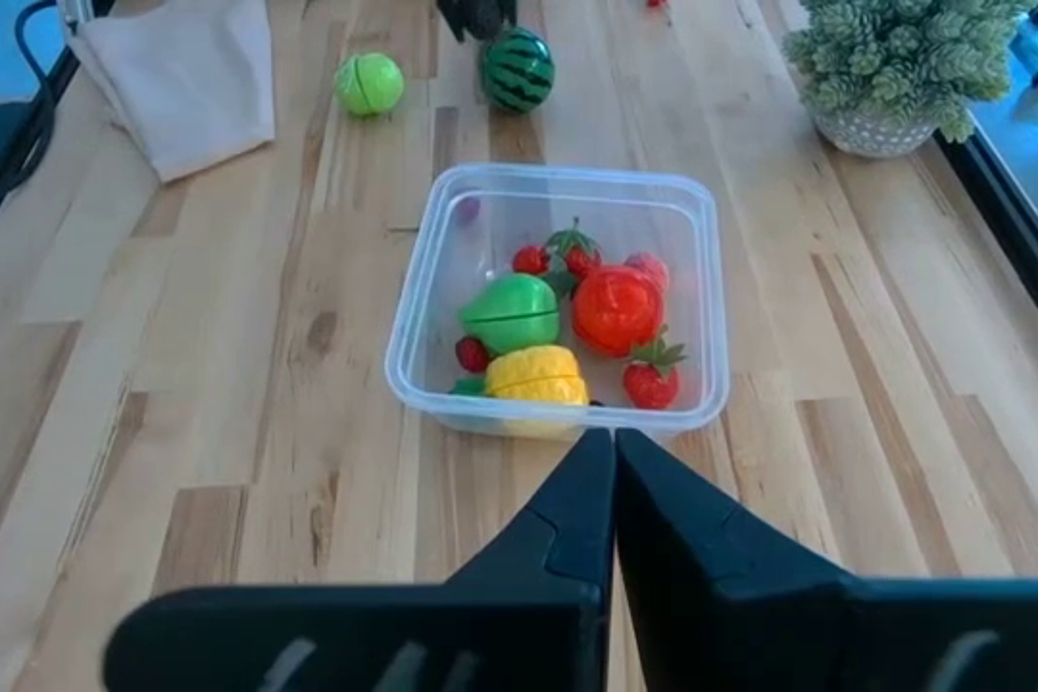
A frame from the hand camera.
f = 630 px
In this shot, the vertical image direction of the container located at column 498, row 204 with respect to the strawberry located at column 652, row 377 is up.
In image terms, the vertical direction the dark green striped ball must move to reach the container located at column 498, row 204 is down.
